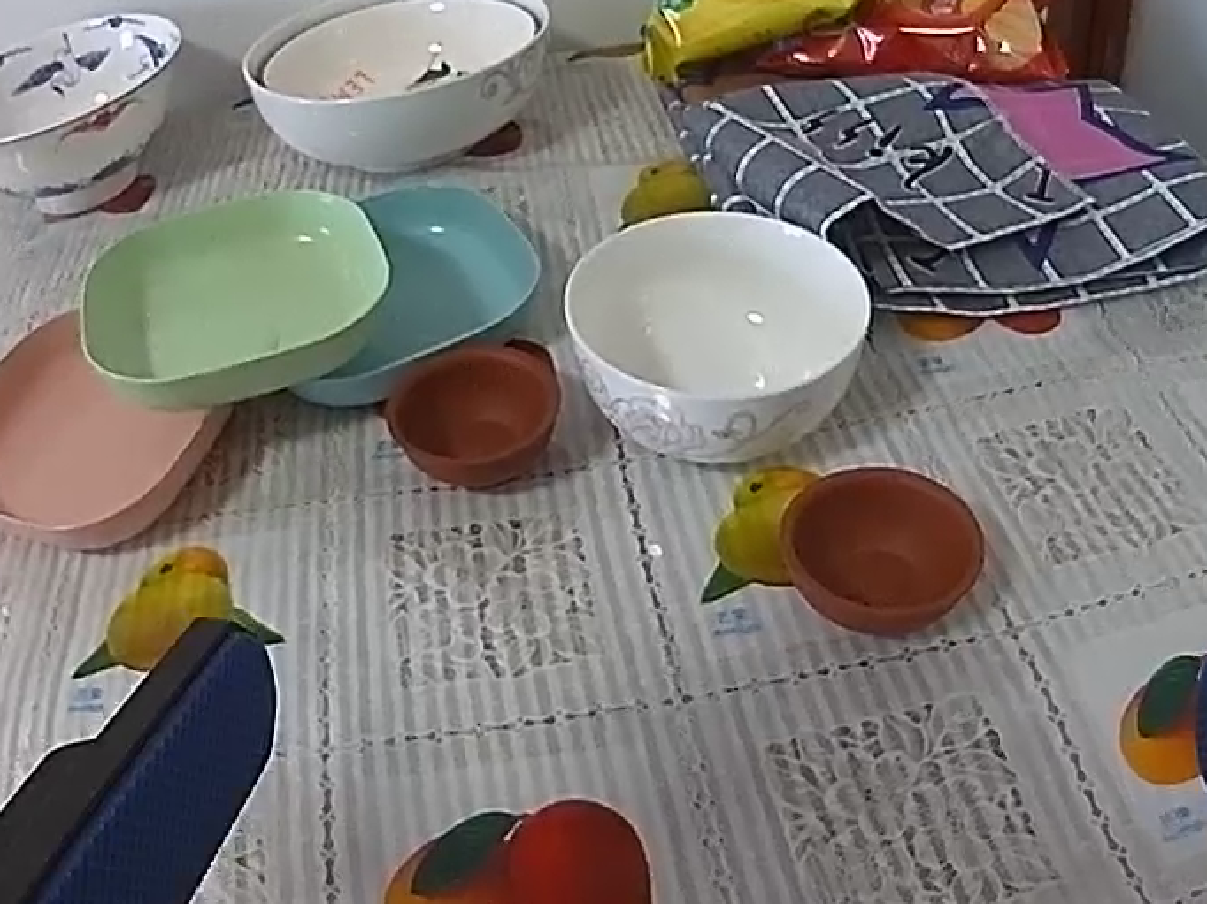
1. Which one is less deep in the scene, the brown bowl at <885, 551> or the green plate at <255, 294>?
The brown bowl
2. Need depth of the white bowl at <717, 335> from the camera.
478 mm
3. Could a parallel gripper set to 50 mm close around the white bowl at <717, 335>?
No
